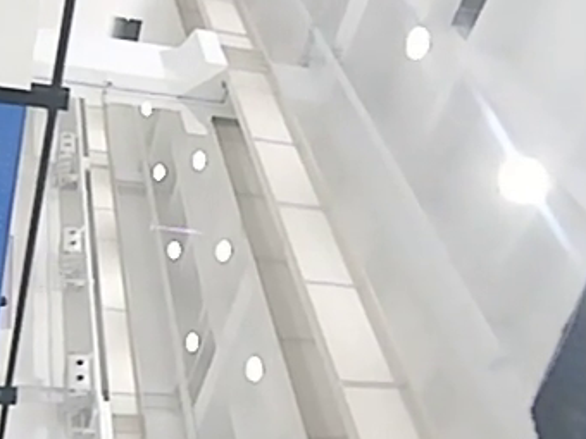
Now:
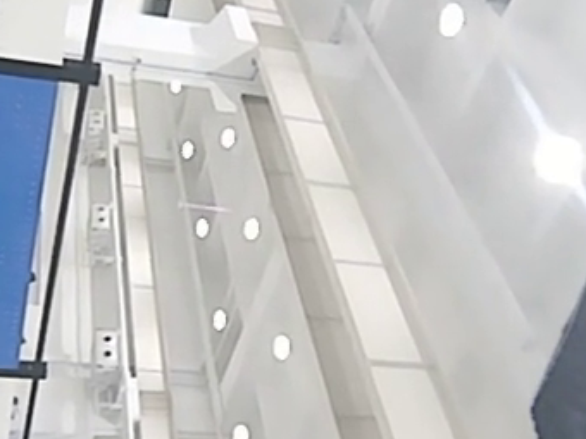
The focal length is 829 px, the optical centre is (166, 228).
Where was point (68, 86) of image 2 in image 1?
[36, 111]
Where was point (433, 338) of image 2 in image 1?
[404, 357]
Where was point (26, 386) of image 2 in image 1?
out of view
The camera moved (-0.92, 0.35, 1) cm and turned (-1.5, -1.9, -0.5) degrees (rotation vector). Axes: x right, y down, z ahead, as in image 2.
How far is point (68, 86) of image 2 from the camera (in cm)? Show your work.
Same point in image 1: (36, 111)
Lens distortion: small
Without the rotation = (36, 111) rotated by (1.5, 1.9, 0.5) degrees = (65, 88)
Disparity in x = 65 - 68 = -3 px, too small to triangulate
Estimated depth ≈ 271.5 cm
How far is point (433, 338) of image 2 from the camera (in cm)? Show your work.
Same point in image 1: (404, 357)
Lens distortion: small
Without the rotation = (404, 357) rotated by (1.5, 1.9, 0.5) degrees = (432, 338)
Disparity in x = 432 - 433 = -1 px, too small to triangulate
Estimated depth ≈ 624.5 cm
